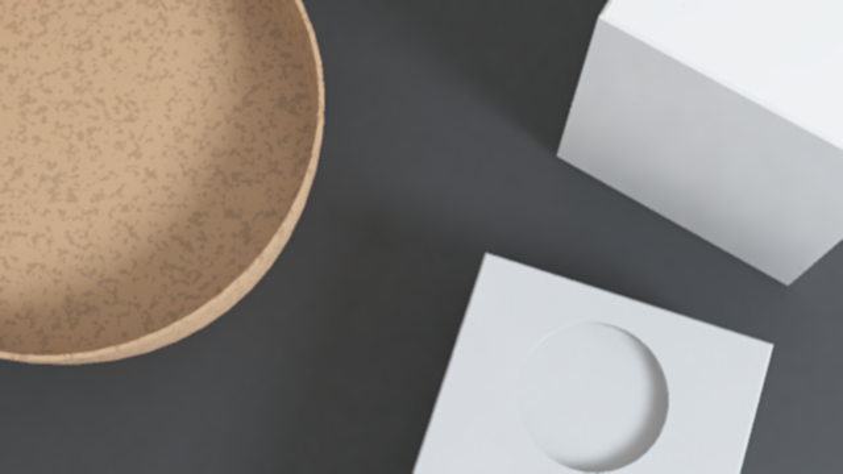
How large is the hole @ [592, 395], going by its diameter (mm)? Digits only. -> 36
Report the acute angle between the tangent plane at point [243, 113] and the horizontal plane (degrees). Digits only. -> 0
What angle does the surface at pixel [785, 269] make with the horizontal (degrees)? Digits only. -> 90
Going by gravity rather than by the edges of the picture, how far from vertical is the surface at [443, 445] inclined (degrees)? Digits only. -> 90
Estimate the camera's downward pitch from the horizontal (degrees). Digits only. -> 74
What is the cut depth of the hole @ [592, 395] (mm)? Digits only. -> 4
